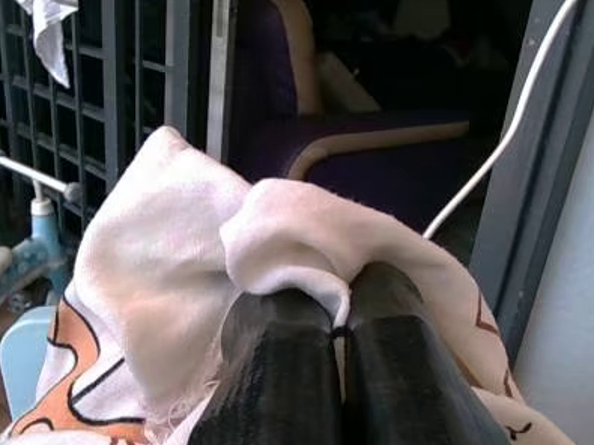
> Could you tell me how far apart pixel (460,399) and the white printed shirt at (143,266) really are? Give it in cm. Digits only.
6.5
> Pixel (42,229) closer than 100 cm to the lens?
no
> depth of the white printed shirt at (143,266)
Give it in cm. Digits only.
10.8
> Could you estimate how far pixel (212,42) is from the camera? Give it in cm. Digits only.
125.1
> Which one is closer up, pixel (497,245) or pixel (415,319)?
pixel (415,319)
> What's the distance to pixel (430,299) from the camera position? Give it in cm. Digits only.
9.9
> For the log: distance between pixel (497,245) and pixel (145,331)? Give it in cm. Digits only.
72.4
